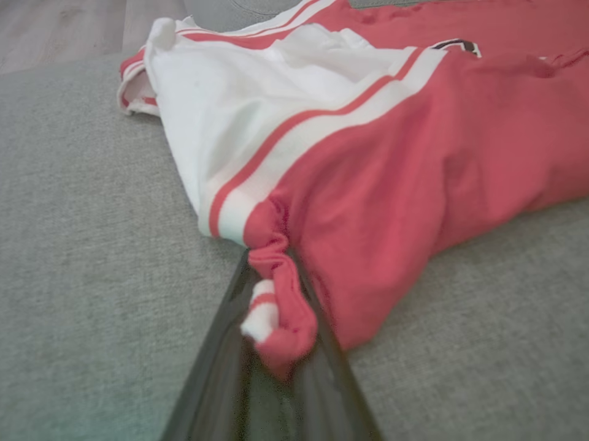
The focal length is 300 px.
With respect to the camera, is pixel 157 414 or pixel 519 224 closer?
pixel 157 414

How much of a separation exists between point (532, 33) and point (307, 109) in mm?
223

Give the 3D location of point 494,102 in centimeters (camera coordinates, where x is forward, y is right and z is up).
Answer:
(13.2, 8.4, 5.0)

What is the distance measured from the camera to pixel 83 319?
0.264 feet

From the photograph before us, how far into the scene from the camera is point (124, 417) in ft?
0.219

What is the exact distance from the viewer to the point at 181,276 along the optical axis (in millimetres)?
90

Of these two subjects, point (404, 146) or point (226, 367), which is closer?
point (226, 367)

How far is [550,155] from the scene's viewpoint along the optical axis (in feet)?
0.346

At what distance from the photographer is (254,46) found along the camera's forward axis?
0.607 ft

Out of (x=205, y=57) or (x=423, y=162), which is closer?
(x=423, y=162)

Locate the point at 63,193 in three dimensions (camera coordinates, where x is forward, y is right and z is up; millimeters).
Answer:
(111, -92, 11)

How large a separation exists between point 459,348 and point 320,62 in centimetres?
13.8

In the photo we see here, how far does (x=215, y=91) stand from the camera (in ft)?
0.364

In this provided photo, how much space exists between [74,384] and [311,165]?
0.089 meters

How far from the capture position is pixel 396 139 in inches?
3.95

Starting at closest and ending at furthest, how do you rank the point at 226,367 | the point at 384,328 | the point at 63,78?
1. the point at 226,367
2. the point at 384,328
3. the point at 63,78

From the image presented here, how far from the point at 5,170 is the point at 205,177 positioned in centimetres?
10.3

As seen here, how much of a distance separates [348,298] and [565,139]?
0.340 ft

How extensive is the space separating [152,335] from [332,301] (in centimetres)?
5.1

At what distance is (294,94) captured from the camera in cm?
12.8

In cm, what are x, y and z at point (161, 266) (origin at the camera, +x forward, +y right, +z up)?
(9.2, -4.2, -1.5)

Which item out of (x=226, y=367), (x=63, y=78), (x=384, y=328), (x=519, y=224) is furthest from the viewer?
(x=63, y=78)

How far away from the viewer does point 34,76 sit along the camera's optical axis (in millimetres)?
192
